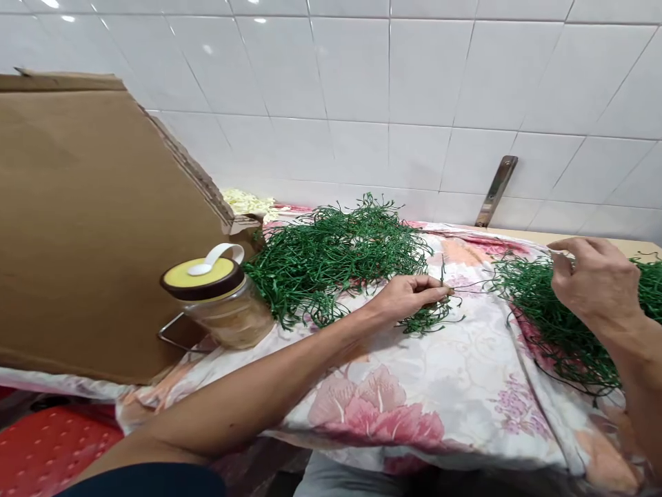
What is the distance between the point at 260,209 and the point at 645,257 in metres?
1.085

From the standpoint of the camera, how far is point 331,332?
28.0cm

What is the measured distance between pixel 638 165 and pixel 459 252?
48.5cm

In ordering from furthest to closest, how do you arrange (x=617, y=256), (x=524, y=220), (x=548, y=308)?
(x=524, y=220), (x=548, y=308), (x=617, y=256)

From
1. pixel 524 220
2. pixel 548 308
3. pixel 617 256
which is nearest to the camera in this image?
pixel 617 256

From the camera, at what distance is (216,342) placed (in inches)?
16.18

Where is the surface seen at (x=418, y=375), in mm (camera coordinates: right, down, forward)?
(115, 230, 283)

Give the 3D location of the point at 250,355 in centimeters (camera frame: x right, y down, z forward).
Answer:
(-10.6, 20.0, 37.2)

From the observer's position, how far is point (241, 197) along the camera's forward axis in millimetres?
820

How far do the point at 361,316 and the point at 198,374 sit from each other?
0.815 feet

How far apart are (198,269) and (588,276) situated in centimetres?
41.9

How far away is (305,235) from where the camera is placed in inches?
19.14

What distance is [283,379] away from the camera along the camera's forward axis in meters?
0.271

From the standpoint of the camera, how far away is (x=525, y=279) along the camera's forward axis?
355 millimetres

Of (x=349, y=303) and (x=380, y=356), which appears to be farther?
(x=349, y=303)

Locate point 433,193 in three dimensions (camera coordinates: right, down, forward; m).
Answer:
(0.281, -0.209, 0.577)

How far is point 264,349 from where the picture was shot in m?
0.373

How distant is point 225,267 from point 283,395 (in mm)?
195

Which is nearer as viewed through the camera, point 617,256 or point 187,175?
point 617,256

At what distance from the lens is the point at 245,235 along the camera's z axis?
47.6 centimetres

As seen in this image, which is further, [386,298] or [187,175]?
[187,175]

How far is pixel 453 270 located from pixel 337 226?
0.921 ft

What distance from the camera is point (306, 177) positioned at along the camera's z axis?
2.323 ft
